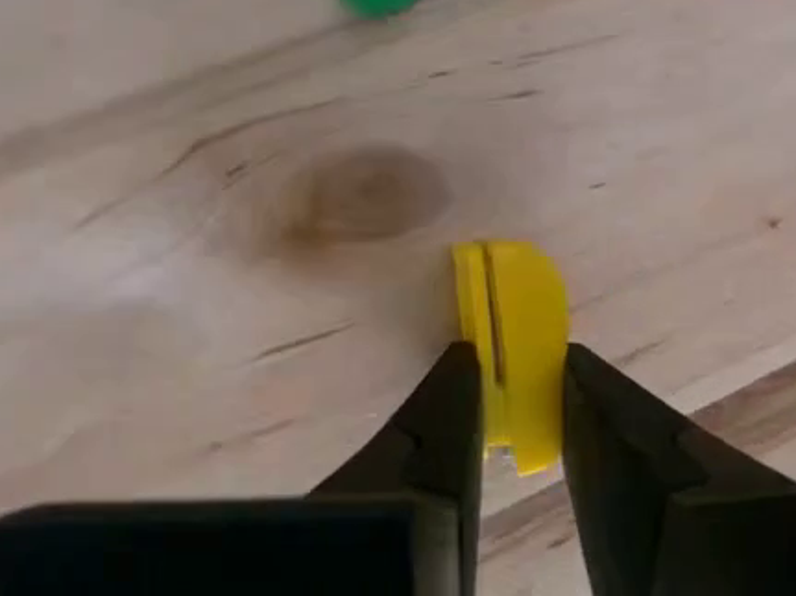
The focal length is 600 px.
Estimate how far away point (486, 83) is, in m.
0.113
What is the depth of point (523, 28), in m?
0.114
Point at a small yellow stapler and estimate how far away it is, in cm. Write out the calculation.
Pixel: (510, 309)
Edges: (502, 241), (535, 473)
Span in the image = sqrt((535 - 502)^2 + (473 - 241)^2) = 234 px
Physical span ≈ 3.9 cm
Depth = focal length * physical span / span in the image = 600 * 3.9 / 234 = 10.0 cm
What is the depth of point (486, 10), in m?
0.112
